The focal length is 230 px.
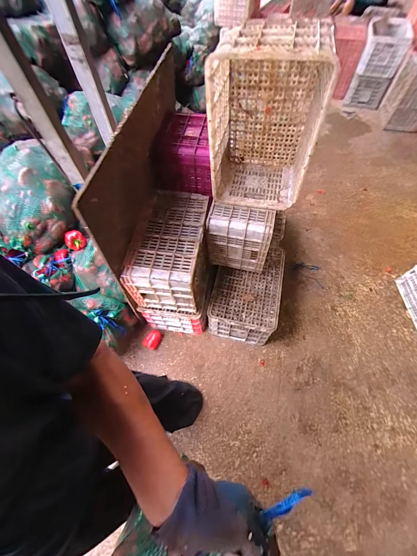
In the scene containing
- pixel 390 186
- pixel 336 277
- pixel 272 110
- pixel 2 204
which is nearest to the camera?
pixel 272 110

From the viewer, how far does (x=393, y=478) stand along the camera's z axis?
3.553 ft

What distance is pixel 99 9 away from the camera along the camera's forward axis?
1.41 metres

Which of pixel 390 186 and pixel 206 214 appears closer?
pixel 206 214

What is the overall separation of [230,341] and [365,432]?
0.79 meters

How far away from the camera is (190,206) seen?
3.539 ft

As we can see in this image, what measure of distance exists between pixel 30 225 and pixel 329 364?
66.50 inches

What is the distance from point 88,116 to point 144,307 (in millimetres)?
1114

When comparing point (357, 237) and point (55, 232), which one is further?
point (357, 237)

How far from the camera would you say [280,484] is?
1.08 metres

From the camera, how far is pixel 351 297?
4.934 ft

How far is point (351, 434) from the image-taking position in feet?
3.81

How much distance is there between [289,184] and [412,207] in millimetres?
1486

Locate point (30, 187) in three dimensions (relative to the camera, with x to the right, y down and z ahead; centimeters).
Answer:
(-84.6, -42.9, 111.1)

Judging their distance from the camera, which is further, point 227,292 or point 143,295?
point 227,292

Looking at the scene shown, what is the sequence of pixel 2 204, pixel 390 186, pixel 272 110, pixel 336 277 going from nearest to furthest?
pixel 272 110
pixel 2 204
pixel 336 277
pixel 390 186

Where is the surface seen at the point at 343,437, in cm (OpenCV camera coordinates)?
(66.6, 78.7, 115.3)

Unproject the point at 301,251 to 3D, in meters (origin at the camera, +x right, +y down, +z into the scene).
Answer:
(0.659, -0.187, 1.665)

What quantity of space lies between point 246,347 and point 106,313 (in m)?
0.80

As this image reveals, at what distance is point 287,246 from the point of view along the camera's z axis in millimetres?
1666

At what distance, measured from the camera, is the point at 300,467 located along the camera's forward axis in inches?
43.61

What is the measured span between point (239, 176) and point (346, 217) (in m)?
1.14

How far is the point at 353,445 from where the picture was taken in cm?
113.3
